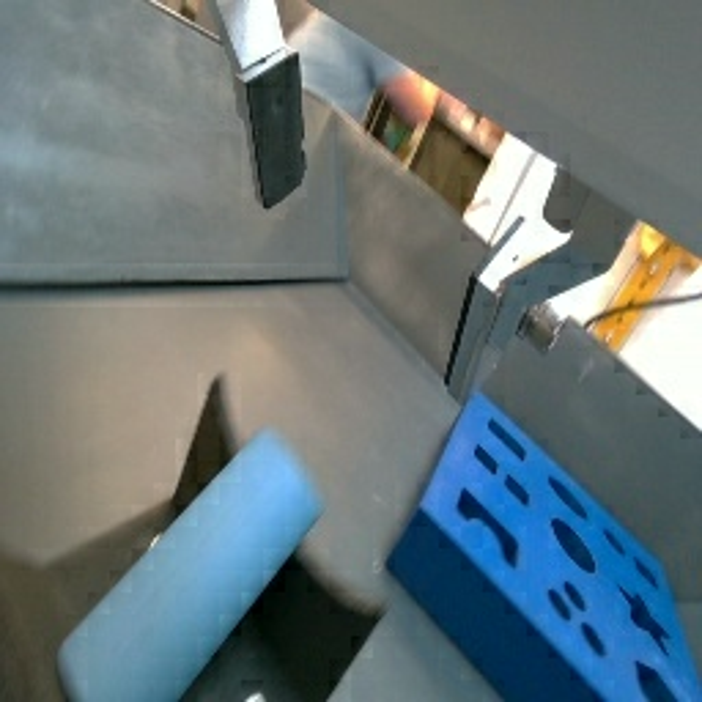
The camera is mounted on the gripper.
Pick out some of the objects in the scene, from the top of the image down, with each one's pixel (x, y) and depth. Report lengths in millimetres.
1. blue block with cutouts: [519, 566]; 302 mm
2. light blue cylinder: [154, 632]; 157 mm

